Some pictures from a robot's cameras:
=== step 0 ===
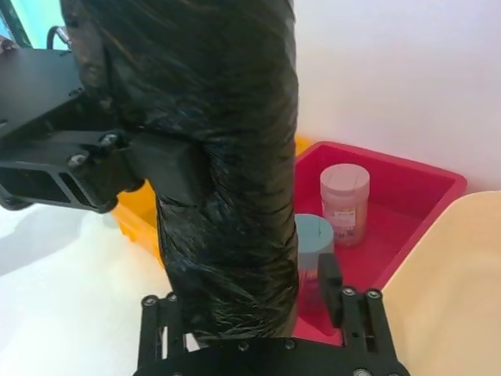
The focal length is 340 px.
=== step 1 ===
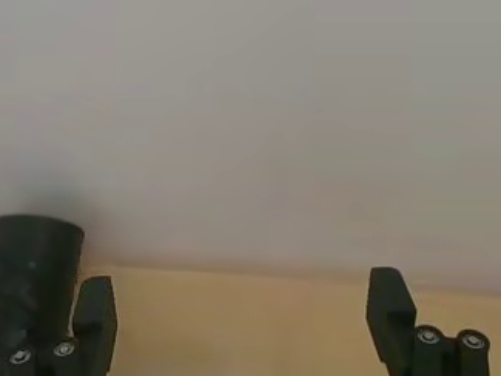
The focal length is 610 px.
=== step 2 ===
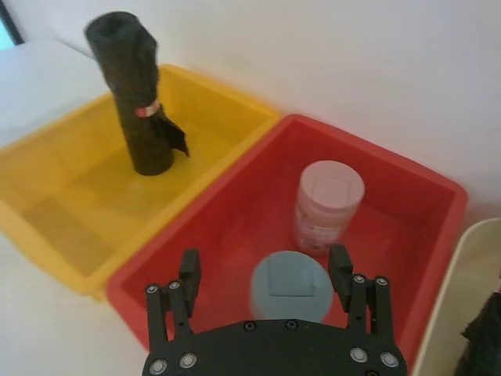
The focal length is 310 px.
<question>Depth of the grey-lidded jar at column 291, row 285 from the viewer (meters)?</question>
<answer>Estimated at 0.184 m.</answer>
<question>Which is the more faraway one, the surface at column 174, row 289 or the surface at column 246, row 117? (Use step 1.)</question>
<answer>I think the surface at column 174, row 289.</answer>
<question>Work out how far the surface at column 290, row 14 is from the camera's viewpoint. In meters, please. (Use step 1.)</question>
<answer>Roughly 0.234 m.</answer>
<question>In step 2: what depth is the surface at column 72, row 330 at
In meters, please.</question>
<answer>That's 0.246 m.</answer>
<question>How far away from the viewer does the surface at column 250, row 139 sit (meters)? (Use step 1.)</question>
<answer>Depth: 0.275 m.</answer>
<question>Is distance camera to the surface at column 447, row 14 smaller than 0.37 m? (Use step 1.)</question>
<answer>Yes</answer>
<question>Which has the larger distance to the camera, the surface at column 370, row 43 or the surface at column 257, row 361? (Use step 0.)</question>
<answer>I'd go with the surface at column 370, row 43.</answer>
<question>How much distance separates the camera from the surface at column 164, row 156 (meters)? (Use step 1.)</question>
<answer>It's 0.287 m away.</answer>
